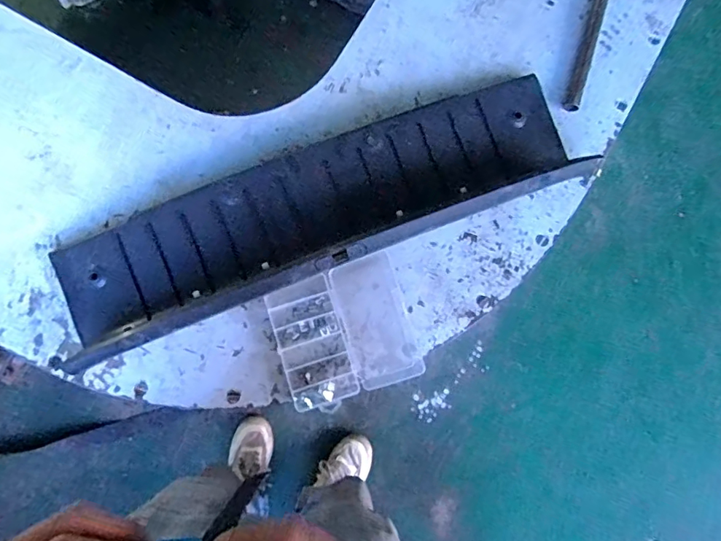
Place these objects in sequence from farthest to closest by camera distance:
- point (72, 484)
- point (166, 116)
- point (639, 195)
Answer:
point (639, 195)
point (72, 484)
point (166, 116)

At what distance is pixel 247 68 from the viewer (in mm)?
1656

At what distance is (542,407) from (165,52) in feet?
5.375

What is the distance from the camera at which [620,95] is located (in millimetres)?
899

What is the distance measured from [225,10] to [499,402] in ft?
4.963

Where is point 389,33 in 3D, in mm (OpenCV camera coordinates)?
(55, -446, 900)

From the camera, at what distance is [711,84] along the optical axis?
5.036 feet

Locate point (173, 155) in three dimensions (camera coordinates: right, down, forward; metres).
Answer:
(-0.323, -0.198, 0.826)

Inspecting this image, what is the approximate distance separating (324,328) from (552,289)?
80.6 centimetres

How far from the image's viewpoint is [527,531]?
47.15 inches

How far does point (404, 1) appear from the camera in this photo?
91.6cm

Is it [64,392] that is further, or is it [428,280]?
[64,392]

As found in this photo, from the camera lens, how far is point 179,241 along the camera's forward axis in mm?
767

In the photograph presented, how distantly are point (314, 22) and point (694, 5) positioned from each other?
1.305m

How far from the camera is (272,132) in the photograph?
83.5 centimetres

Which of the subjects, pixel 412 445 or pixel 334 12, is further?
pixel 334 12

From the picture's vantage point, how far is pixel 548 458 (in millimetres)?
1245

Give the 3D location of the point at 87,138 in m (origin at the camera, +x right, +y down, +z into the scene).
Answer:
(-0.485, -0.233, 0.848)

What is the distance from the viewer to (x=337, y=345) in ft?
2.529

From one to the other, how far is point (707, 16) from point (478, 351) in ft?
4.654

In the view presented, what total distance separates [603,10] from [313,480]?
1205mm

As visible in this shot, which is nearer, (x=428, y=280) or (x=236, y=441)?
(x=428, y=280)

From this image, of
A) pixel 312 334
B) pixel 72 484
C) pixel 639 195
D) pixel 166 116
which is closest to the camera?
pixel 312 334
